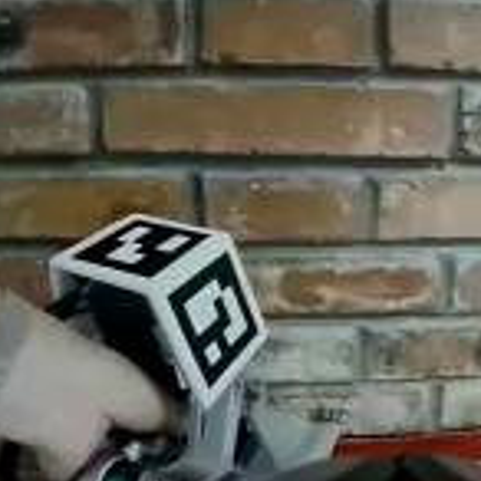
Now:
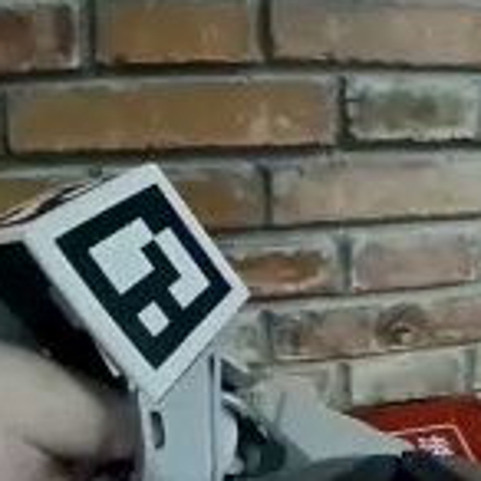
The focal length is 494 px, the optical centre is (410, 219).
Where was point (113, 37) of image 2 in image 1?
[221, 35]
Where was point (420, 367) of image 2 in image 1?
out of view
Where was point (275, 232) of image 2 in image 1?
[379, 247]
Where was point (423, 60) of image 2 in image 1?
out of view
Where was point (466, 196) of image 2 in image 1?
out of view
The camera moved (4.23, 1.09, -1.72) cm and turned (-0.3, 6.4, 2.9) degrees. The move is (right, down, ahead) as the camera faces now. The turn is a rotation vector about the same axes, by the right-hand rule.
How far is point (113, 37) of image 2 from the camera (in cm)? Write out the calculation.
Same point in image 1: (221, 35)
Lens distortion: too large to triangulate
Estimated depth ~ 30.0 cm
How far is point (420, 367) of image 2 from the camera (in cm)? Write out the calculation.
Same point in image 1: out of view, so can't triangulate
Estimated depth ~ 44.2 cm
